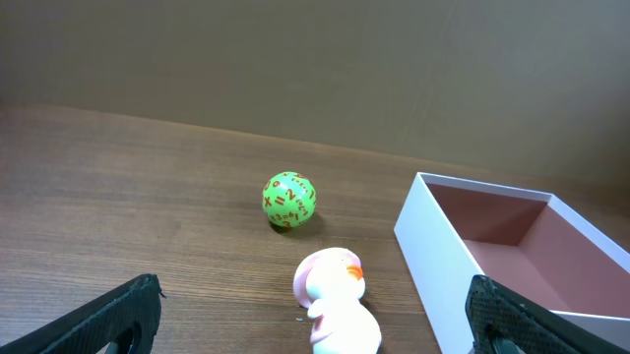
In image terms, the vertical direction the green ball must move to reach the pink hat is down.
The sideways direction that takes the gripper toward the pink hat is right.
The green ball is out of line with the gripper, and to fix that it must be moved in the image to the right.
